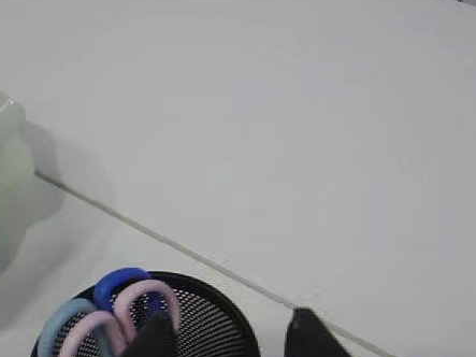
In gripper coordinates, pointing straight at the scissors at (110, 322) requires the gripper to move down.
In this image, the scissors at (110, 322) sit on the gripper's left.
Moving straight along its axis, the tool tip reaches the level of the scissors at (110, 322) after 5.6 centimeters.
